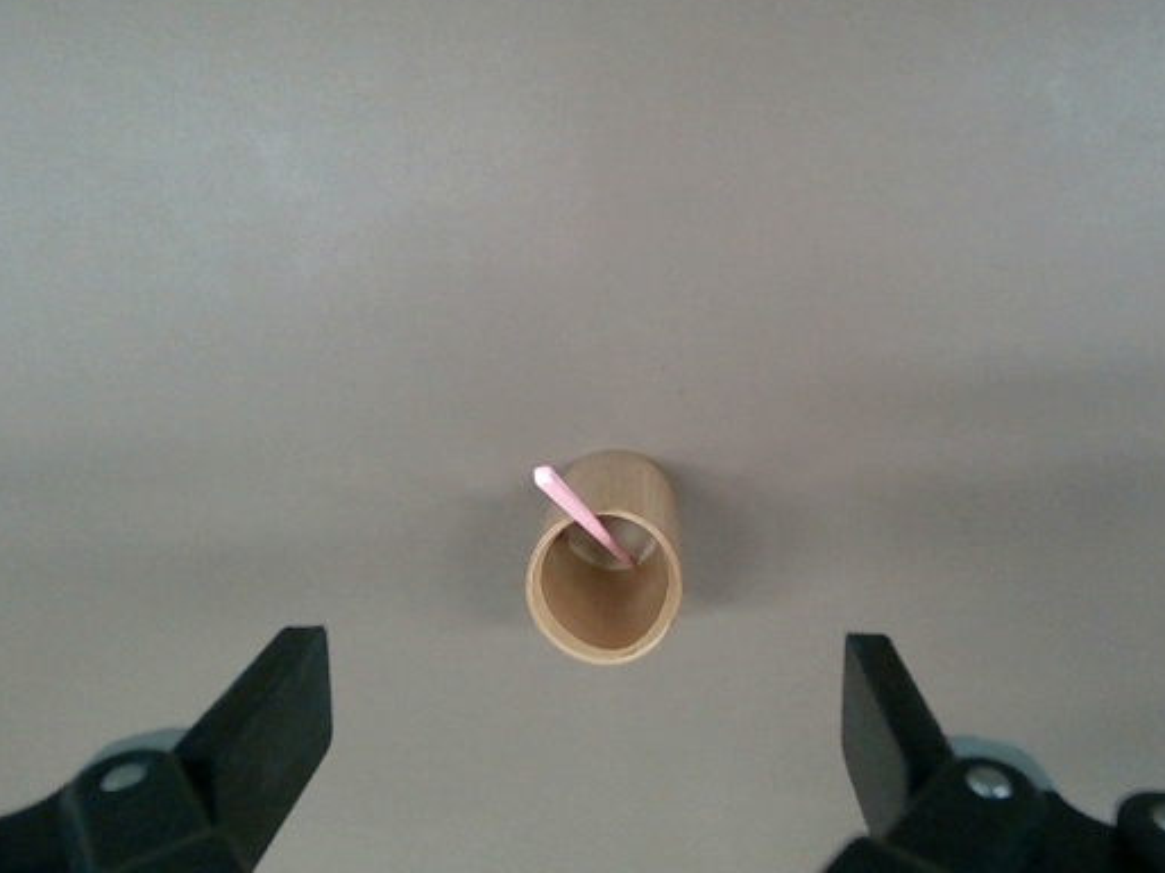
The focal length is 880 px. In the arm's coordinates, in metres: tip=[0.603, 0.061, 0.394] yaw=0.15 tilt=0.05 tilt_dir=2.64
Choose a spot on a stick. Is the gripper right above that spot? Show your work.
Stick: pixel (585, 518)
Going straight down, the gripper lands at: (653, 372)
Error right in the picture ~ -0.030 m
Error up in the picture ~ -0.053 m
Picture right, in the arm's axes = (cos(yaw), sin(yaw)) = (cos(0.15), sin(0.15)) = (0.989, 0.149)
Picture up, in the arm's axes = (-sin(yaw), cos(yaw)) = (-0.149, 0.989)
Move = error right * picture right + error up * picture up = -0.030 * (0.989, 0.149) + (-0.053) * (-0.149, 0.989) = (-0.022, -0.057) m
Target = tip + move = (0.603, 0.061) + (-0.022, -0.057) = (0.581, 0.004) m
Distance to move = sqrt((-0.022)**2 + (-0.057)**2) = 0.061 m
Lined up (within 0.02 m)? 0.061 >= 0.02, so no
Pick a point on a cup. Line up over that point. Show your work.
Cup: pixel (606, 592)
Going straight down, the gripper lands at: (653, 372)
Error right in the picture ~ -0.029 m
Error up in the picture ~ -0.126 m
Picture right, in the arm's axes = (cos(yaw), sin(yaw)) = (cos(0.15), sin(0.15)) = (0.989, 0.149)
Picture up, in the arm's axes = (-sin(yaw), cos(yaw)) = (-0.149, 0.989)
Move = error right * picture right + error up * picture up = -0.029 * (0.989, 0.149) + (-0.126) * (-0.149, 0.989) = (-0.010, -0.129) m
Target = tip + move = (0.603, 0.061) + (-0.010, -0.129) = (0.593, -0.068) m
Distance to move = sqrt((-0.010)**2 + (-0.129)**2) = 0.129 m
Already lined up (within 0.02 m)? 0.129 >= 0.02, so no
